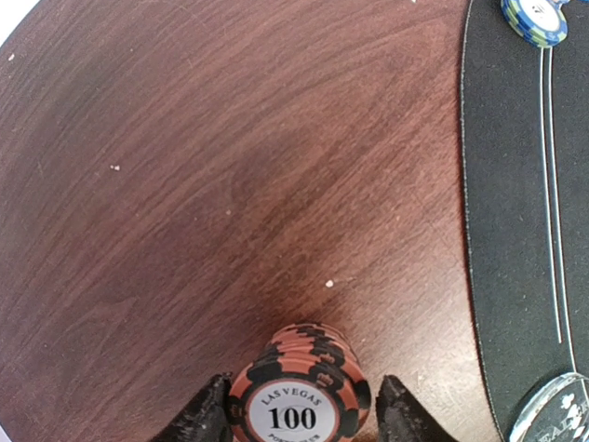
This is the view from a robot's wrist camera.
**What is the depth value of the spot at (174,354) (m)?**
0.124 m

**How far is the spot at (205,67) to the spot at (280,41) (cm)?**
3.7 cm

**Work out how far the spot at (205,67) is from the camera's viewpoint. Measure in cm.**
13.0 cm

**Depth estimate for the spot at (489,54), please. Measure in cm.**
11.7 cm

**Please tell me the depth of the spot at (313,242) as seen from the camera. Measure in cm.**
12.2 cm

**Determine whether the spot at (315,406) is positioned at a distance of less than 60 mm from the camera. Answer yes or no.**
no

